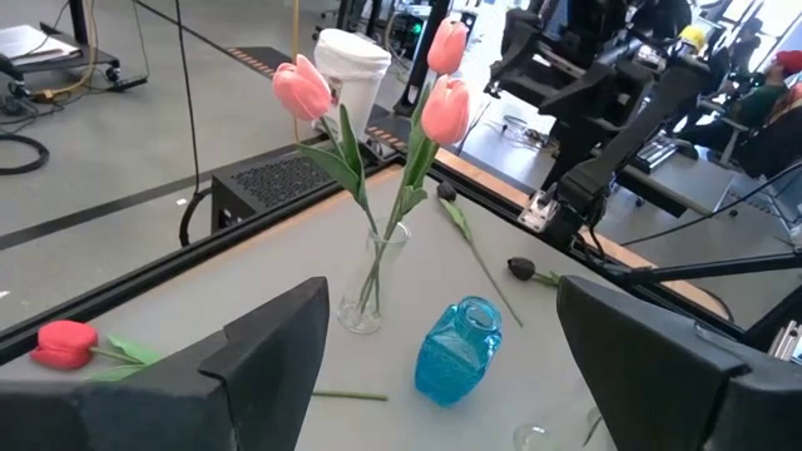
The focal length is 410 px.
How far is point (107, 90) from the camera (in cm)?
231.6
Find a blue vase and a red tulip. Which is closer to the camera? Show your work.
Blue vase: pixel (464, 338), depth ≈ 39.2 cm
Red tulip: pixel (446, 50), depth ≈ 35.4 cm
Compare the depths: 35.4 < 39.2
Closer to the camera: red tulip
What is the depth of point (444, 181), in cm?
81.1
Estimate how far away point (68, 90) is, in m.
2.130
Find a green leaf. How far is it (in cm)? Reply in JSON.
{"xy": [134, 351], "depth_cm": 38.2}
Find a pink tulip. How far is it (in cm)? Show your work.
Location: (302, 89)
Edges: (282, 102), (322, 76)
Size in pixels = √((322 - 282)² + (102 - 76)²) = 48 px
Actual size ≈ 3.4 cm
Distance from the camera = focal length · actual size / size in pixels = 410 · 3.4 / 48 = 29.0 cm
